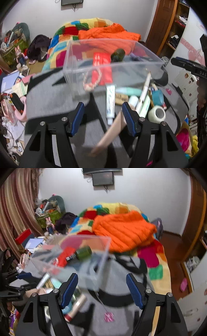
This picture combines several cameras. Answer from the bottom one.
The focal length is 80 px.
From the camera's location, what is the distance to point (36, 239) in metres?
0.738

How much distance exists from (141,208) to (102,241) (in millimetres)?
1632

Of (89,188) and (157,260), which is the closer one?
(157,260)

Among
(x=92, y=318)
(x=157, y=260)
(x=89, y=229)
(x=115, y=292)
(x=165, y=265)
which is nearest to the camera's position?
(x=92, y=318)

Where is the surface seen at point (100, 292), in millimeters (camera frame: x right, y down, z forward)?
(-8, 108, 197)

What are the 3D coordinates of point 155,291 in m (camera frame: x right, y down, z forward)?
(0.260, 0.195, 0.304)

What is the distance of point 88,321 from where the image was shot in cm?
13.3

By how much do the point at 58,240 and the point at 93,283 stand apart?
0.268 meters

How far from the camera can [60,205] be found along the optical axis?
1425mm

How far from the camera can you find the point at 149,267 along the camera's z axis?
16.21 inches

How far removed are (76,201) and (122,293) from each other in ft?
6.241

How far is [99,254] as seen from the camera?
310mm

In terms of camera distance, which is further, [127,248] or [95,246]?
[127,248]

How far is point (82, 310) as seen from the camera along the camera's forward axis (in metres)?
0.154

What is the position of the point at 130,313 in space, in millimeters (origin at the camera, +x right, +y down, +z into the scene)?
(68, 148, 147)

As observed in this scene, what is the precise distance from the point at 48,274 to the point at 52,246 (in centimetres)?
14.9

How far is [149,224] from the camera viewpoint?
0.440 m

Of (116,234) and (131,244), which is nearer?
(131,244)

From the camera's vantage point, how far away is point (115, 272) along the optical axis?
24.1cm

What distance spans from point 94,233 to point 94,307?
19.77 inches

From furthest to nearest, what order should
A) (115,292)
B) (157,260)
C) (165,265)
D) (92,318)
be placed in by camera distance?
(157,260), (165,265), (115,292), (92,318)

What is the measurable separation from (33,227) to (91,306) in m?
2.012

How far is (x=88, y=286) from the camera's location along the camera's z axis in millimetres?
192
